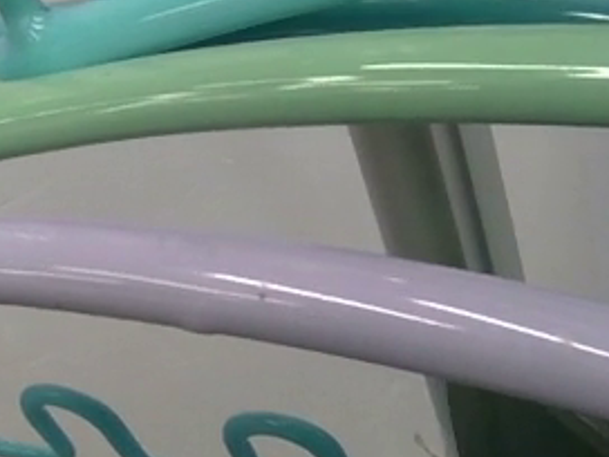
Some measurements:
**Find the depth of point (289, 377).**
I'd estimate 541 mm.

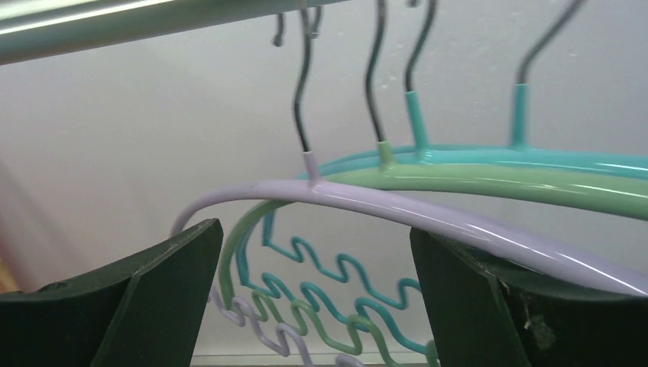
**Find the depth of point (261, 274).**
I'd estimate 554 mm.

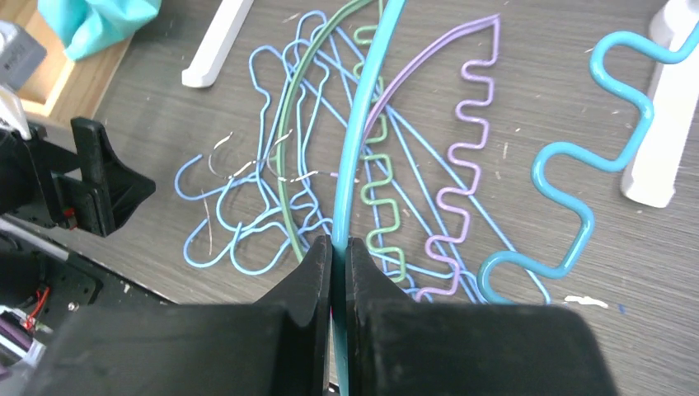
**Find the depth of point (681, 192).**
I'd estimate 303 mm.

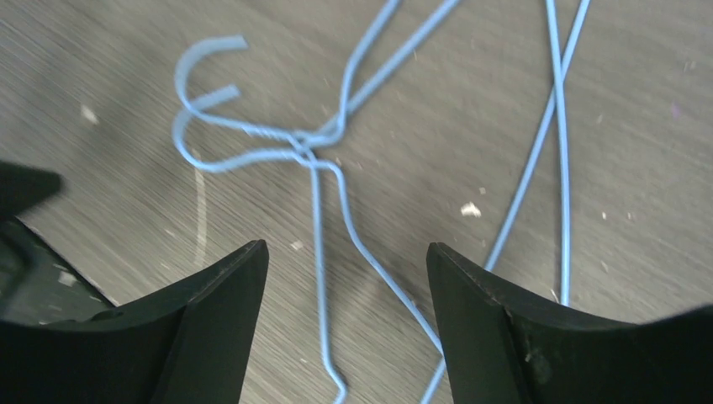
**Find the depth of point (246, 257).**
I'd estimate 120 mm.

